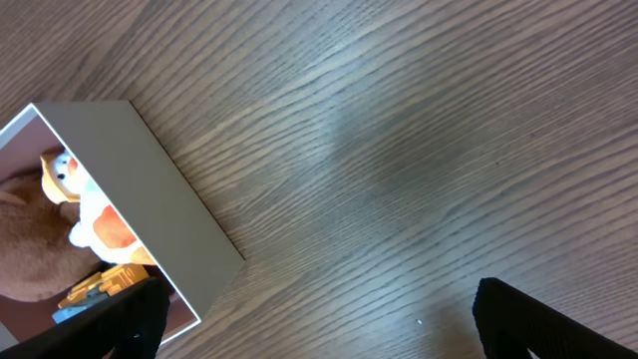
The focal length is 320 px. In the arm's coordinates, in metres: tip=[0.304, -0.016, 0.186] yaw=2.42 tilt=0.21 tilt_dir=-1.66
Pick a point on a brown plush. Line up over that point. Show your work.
Brown plush: at (45, 264)
Going straight down, the gripper lands at: (346, 161)
Error right in the image ≈ -0.258 m
Error up in the image ≈ -0.090 m
Image right, in the arm's axes = (cos(yaw), sin(yaw)) = (cos(2.42), sin(2.42)) = (-0.751, 0.661)
Image up, in the arm's axes = (-sin(yaw), cos(yaw)) = (-0.661, -0.751)
Move = error right × image right + error up × image up = -0.258 × (-0.751, 0.661) + (-0.090) × (-0.661, -0.751) = (0.253, -0.103) m
Goal = tip + move = (0.304, -0.016) + (0.253, -0.103) = (0.557, -0.119) m
Distance to move = √(0.253² + (-0.103)²) = 0.273 m
Lined up already (within 0.02 m)? 0.273 ≥ 0.02, so no
